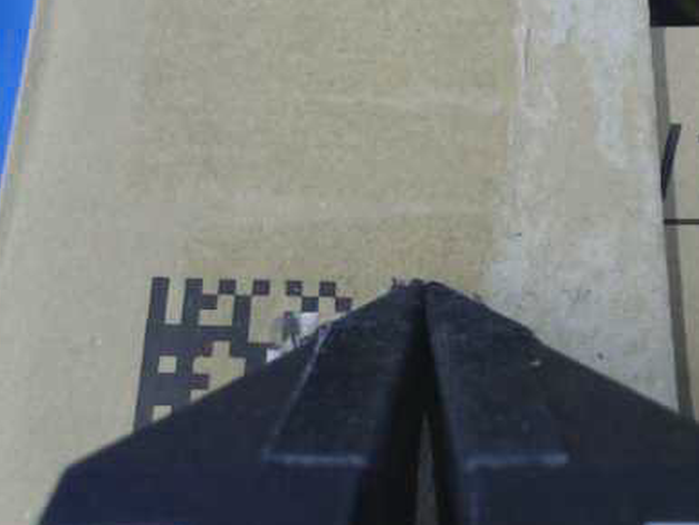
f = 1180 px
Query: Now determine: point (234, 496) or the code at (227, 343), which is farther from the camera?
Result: The code at (227, 343) lies farther out.
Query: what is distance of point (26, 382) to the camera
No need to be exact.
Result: 16 cm, roughly.
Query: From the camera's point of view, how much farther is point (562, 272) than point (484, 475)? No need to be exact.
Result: Looks like 7 cm.
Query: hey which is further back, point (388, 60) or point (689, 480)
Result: Looks like point (388, 60).
